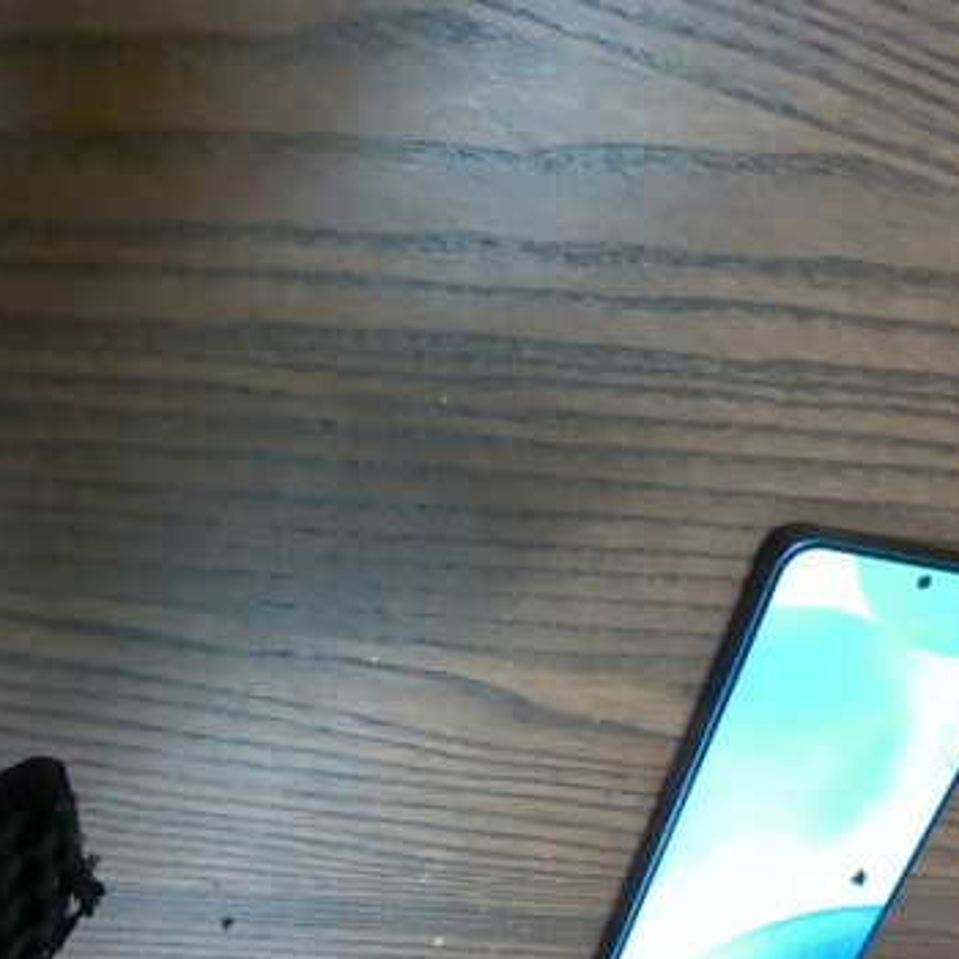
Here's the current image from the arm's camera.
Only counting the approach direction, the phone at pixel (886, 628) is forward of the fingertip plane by 10 centimetres.
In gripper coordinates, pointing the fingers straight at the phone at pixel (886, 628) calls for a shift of 9 centimetres right and 4 centimetres down.
